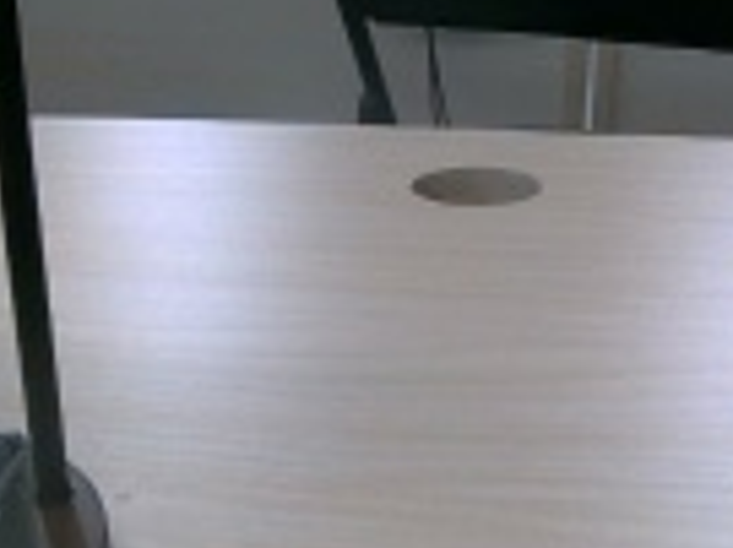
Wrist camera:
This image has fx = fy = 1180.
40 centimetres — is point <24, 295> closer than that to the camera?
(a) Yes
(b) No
a
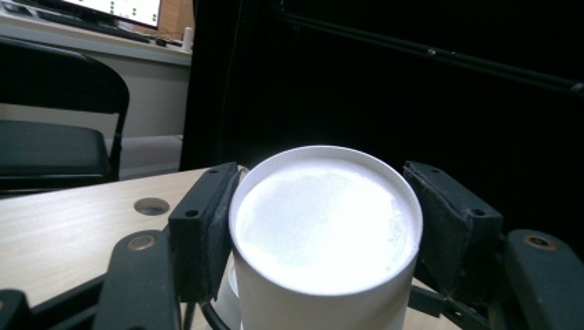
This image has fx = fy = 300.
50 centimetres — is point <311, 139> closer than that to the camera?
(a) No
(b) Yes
a
